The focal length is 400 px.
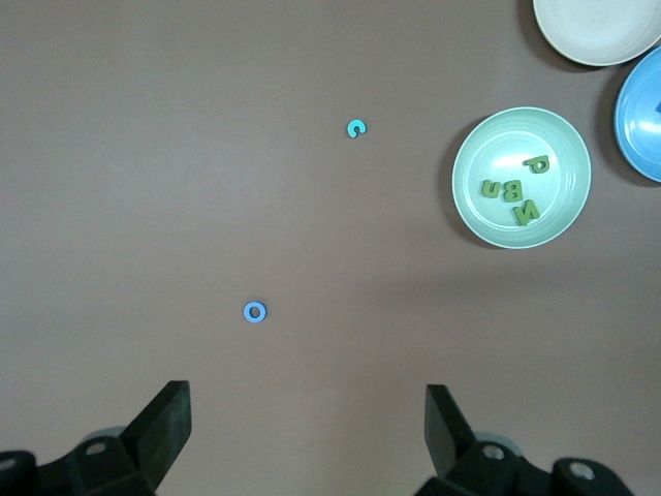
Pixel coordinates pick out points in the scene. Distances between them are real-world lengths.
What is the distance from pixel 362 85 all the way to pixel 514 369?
49.3cm

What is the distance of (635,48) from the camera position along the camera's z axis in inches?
21.43

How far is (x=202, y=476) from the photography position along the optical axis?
2.152 ft

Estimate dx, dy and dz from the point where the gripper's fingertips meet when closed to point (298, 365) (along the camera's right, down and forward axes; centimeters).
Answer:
(-4.4, 11.5, 46.4)

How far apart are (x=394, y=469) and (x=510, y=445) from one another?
194mm

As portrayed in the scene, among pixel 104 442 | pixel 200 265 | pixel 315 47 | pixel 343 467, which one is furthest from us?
pixel 343 467

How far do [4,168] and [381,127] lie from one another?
55.7cm

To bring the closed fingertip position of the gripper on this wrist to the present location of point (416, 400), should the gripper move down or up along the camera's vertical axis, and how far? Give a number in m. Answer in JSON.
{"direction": "down", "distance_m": 0.174}

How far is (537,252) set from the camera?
1.977 ft

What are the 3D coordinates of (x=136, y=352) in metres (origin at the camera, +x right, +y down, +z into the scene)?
(-0.310, 0.158, 0.626)

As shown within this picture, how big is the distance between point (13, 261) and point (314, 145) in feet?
1.61

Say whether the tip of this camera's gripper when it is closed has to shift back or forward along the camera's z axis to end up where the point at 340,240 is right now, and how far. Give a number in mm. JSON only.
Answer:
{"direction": "forward", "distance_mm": 436}

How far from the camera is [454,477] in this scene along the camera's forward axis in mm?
91

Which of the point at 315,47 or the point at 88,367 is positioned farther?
the point at 88,367

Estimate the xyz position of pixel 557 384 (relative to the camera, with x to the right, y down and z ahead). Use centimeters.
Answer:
(35.6, 21.1, 63.2)

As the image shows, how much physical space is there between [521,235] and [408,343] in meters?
0.23

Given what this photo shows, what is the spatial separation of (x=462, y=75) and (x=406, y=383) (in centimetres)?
46.9

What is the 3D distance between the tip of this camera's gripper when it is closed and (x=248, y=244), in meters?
0.46

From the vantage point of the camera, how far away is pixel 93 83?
1.861ft

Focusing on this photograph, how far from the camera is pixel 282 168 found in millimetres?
585

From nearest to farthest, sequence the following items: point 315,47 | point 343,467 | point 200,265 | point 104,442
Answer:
1. point 104,442
2. point 315,47
3. point 200,265
4. point 343,467

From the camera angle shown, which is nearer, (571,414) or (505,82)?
(505,82)

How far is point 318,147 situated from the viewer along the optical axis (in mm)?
580

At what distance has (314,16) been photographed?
0.56 metres

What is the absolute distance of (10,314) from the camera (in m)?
0.62

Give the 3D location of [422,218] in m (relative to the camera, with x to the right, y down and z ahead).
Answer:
(0.132, -0.050, 0.595)

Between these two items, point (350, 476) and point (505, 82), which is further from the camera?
point (350, 476)
